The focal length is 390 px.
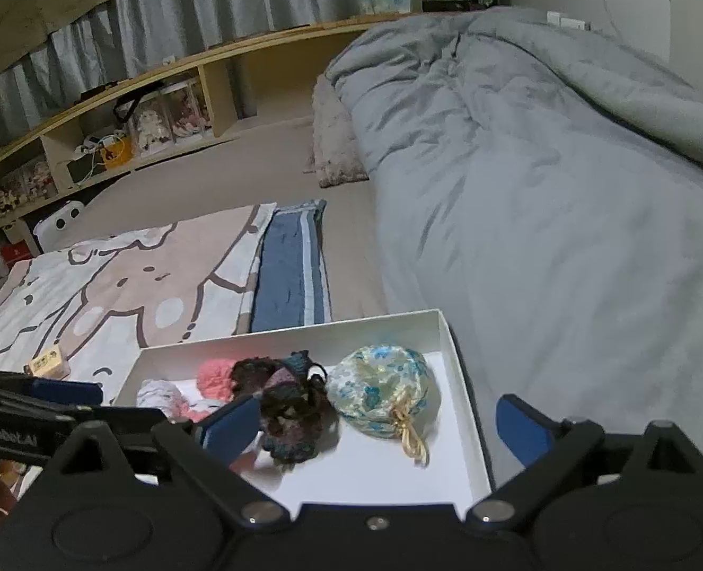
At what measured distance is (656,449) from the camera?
6.3 cm

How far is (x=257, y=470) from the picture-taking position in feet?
0.966

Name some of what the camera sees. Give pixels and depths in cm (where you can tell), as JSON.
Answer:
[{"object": "small wooden block", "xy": [47, 363], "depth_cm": 42.3}, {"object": "grey duvet", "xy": [559, 188], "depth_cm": 30.5}, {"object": "folded blue cloth", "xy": [291, 273], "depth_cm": 52.6}, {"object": "blue floral pouch", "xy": [384, 389], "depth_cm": 30.4}, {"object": "shelf headboard", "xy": [108, 114]}, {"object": "white box", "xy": [471, 442], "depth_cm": 24.3}]

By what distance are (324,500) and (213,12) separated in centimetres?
152.9

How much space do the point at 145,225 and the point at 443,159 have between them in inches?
25.50

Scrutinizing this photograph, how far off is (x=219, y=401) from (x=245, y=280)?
0.757 ft

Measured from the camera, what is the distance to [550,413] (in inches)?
7.40

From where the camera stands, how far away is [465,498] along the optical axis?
24.6 centimetres

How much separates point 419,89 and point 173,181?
0.690 meters

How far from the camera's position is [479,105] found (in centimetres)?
54.1

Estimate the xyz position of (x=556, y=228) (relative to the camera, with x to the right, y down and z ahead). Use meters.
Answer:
(0.155, -0.045, 0.271)

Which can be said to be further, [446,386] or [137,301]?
[137,301]

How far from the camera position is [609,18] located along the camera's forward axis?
609mm

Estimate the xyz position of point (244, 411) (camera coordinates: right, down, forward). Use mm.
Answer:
(-35, 40, 119)

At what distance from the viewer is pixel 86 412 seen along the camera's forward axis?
0.137 meters

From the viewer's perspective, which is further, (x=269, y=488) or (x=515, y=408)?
(x=269, y=488)

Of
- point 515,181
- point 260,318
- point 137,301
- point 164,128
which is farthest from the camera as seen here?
point 164,128

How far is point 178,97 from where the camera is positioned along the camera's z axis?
1143 millimetres
